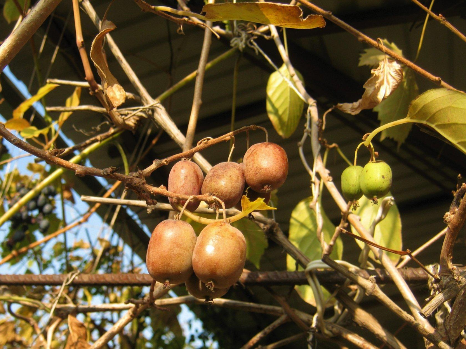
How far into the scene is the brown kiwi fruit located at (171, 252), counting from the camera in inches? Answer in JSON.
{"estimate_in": 10.1}

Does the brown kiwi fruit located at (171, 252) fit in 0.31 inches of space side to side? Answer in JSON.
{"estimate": false}

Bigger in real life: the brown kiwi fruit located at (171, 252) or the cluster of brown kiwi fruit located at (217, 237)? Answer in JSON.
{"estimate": "cluster of brown kiwi fruit"}

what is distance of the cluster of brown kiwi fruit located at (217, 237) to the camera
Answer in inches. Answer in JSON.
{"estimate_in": 10.0}

